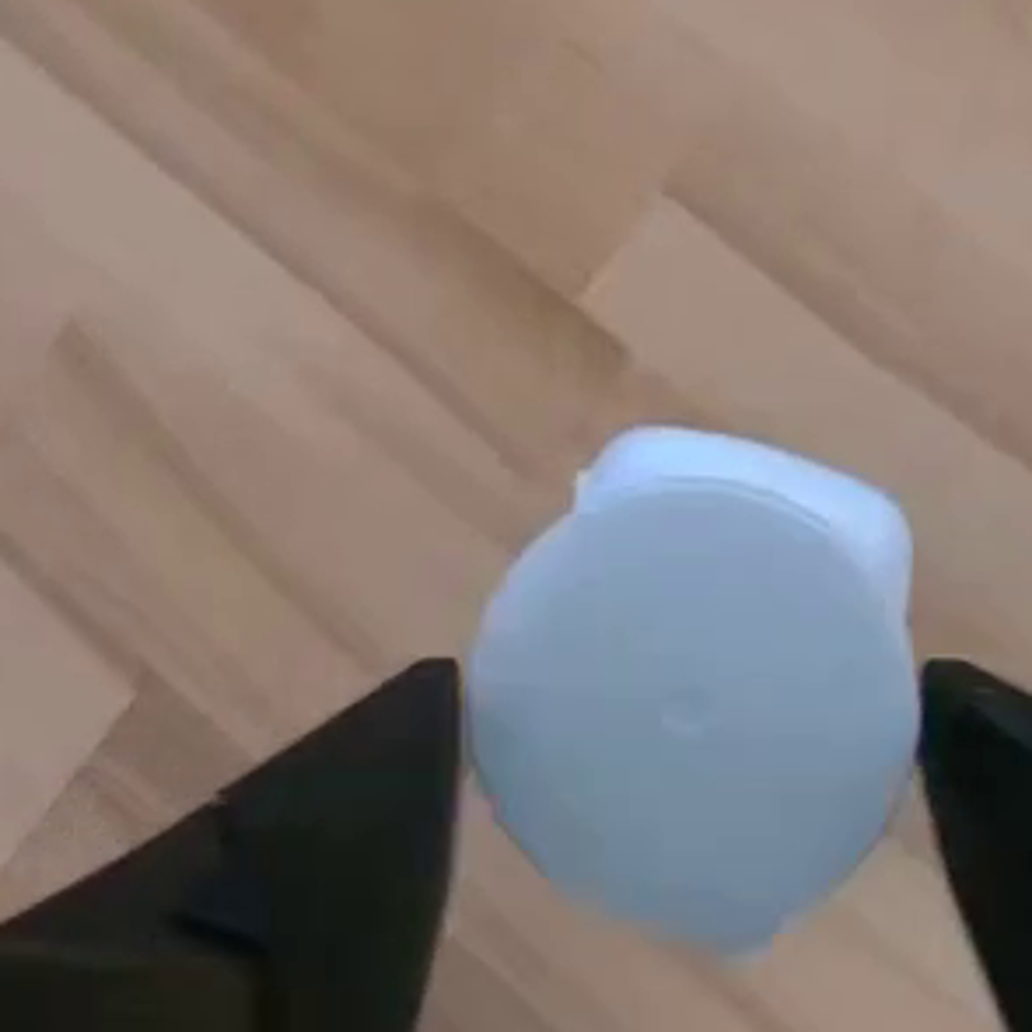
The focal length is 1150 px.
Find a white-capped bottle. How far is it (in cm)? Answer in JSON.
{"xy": [690, 729], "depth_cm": 10.4}
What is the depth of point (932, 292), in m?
0.183
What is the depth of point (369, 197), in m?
0.198
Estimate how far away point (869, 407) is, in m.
0.185
